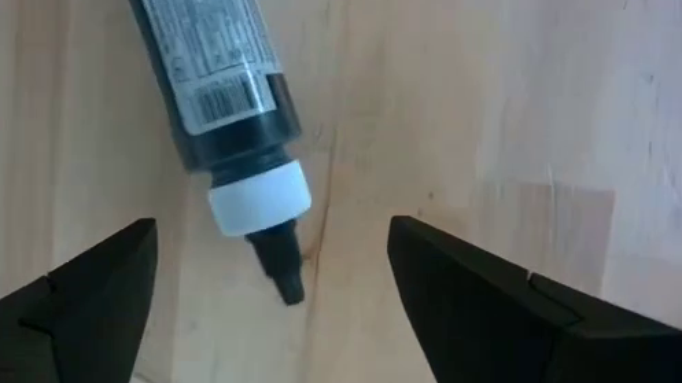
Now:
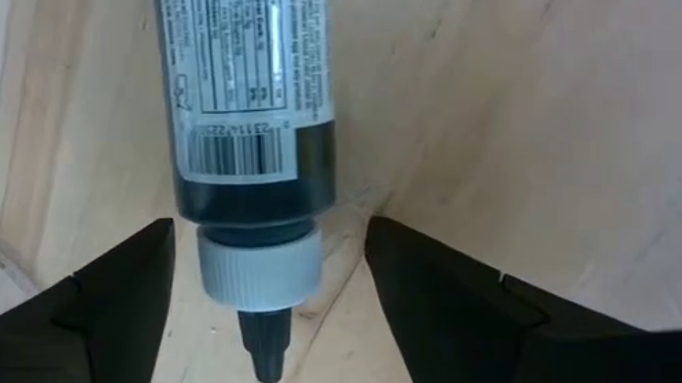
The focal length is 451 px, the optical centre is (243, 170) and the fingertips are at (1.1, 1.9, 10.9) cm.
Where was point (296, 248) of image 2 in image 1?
[284, 169]
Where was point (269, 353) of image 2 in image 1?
[289, 274]
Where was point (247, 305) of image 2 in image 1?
[255, 226]
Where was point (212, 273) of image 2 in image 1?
[222, 210]
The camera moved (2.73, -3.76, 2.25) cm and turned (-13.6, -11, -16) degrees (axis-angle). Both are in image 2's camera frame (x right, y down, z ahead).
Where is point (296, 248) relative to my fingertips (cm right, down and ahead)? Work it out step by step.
In image 1: (284, 169)
Lens distortion: small
Without the rotation = (284, 169) rotated by (13.6, 11, 16) degrees = (390, 84)
Disparity in y = 84 − 248 = -164 px
Pixels from centre = 84 − 170 = -86 px
Depth = (focal length × move down − pixels from centre × move ahead) / disparity = (451 × (-3.76) − (-86) × 2.25) / (-164) = (-1695.76 − (-193.5)) / (-164) = -1502.26 / (-164) = 9.2 cm
Right of the camera = (x − centre x) × depth / focal length = (296 − 243) × 9.2 / 451 = 1.1 cm
Down from the camera = (y − centre y) × depth / focal length = (248 − 170) × 9.2 / 451 = 1.6 cm
Offset = (right, down, depth) − fingertips = (1.1, 1.6, 9.2) − (1.1, 1.9, 10.9) = (0.0, -0.3, -1.7) cm
Between the fingers? yes
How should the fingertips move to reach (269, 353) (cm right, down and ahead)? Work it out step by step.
In image 1: (289, 274)
Lens distortion: small
Without the rotation = (289, 274) rotated by (13.6, 11, 16) degrees = (360, 189)
Disparity in y = 189 − 353 = -164 px
Pixels from centre = 189 − 170 = 19 px
Depth = (focal length × move down − pixels from centre × move ahead) / disparity = (451 × (-3.76) − 19 × 2.25) / (-164) = (-1695.76 − 42.75) / (-164) = -1738.51 / (-164) = 10.6 cm
Right of the camera = (x − centre x) × depth / focal length = (269 − 243) × 10.6 / 451 = 0.6 cm
Down from the camera = (y − centre y) × depth / focal length = (353 − 170) × 10.6 / 451 = 4.3 cm
Offset = (right, down, depth) − fingertips = (0.6, 4.3, 10.6) − (1.1, 1.9, 10.9) = (-0.5, 2.4, -0.3) cm
Between the fingers? no
